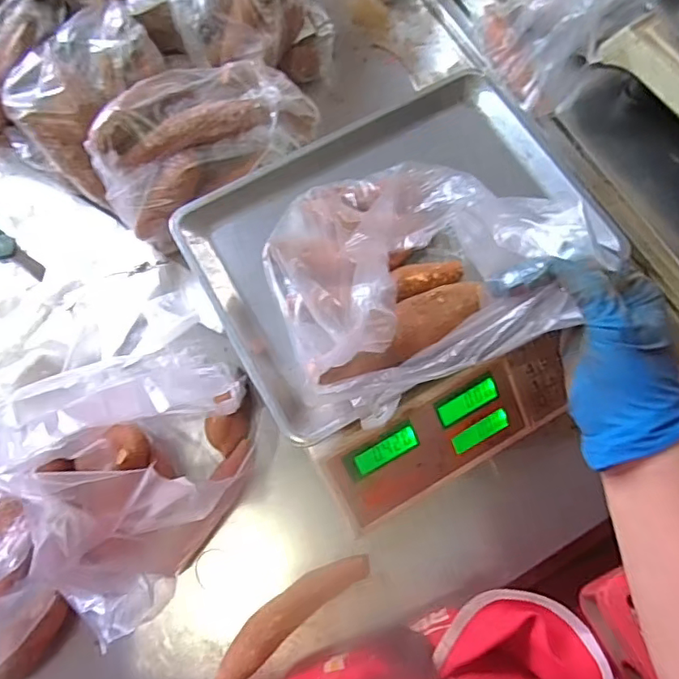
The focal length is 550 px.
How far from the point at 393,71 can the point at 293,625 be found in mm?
614

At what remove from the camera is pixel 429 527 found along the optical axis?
1.688 ft

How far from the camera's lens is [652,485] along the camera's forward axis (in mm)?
302

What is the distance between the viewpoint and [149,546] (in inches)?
17.27

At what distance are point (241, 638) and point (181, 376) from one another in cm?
22.2

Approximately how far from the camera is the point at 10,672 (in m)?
0.448

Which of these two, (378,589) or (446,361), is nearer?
(446,361)

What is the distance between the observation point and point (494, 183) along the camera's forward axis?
0.530 meters

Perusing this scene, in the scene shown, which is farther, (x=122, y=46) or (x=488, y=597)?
(x=122, y=46)

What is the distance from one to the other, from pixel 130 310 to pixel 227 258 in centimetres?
12.9

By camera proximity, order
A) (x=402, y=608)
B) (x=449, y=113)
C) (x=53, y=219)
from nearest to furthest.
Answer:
(x=402, y=608) → (x=449, y=113) → (x=53, y=219)

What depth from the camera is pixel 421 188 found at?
0.427m

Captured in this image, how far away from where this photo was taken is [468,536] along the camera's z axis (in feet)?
1.694

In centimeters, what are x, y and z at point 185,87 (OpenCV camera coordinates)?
(-14.6, -23.9, 52.5)

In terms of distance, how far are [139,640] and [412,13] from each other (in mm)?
780

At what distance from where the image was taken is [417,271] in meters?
0.462

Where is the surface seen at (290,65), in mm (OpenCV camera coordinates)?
(-58, -325, 654)

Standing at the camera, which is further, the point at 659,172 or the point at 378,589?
the point at 659,172

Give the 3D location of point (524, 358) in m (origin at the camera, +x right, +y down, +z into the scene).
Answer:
(0.166, 0.017, 0.495)

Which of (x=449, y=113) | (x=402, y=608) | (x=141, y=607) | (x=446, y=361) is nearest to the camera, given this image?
(x=446, y=361)

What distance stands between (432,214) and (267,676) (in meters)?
0.408

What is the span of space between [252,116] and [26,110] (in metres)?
0.218

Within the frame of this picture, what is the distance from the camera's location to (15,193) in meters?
0.613
